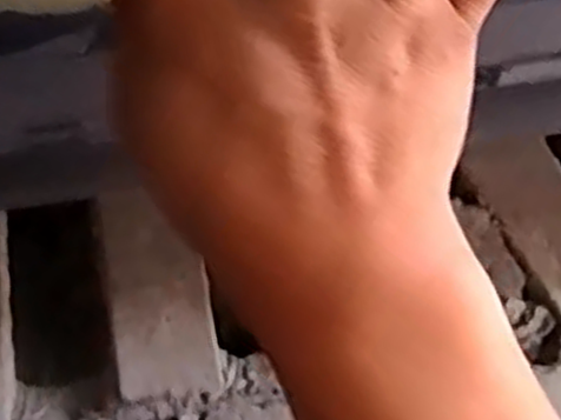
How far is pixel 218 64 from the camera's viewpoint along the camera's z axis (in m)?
0.198

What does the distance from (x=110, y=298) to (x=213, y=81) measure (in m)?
0.692

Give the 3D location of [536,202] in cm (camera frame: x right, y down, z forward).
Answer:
(26.7, -1.0, 99.6)

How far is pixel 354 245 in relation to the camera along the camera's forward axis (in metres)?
0.215

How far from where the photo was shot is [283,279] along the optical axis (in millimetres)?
217

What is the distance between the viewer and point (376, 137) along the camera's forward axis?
0.699ft

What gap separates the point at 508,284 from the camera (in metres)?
0.987

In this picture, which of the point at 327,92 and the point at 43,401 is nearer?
the point at 327,92

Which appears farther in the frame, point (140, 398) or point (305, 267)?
point (140, 398)

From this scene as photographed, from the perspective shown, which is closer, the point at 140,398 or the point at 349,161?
the point at 349,161

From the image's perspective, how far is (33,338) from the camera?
40.81 inches

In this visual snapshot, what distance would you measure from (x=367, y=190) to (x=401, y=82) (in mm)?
26

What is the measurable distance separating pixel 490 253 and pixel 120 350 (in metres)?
0.407

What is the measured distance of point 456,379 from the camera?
0.224 m

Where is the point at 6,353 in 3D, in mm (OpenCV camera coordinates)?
(-272, 144, 871)

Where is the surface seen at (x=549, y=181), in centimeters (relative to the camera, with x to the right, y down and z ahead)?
(27.9, -3.3, 99.1)

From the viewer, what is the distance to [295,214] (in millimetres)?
211

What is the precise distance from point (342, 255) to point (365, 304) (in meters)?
0.013

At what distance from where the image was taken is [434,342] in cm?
22.2
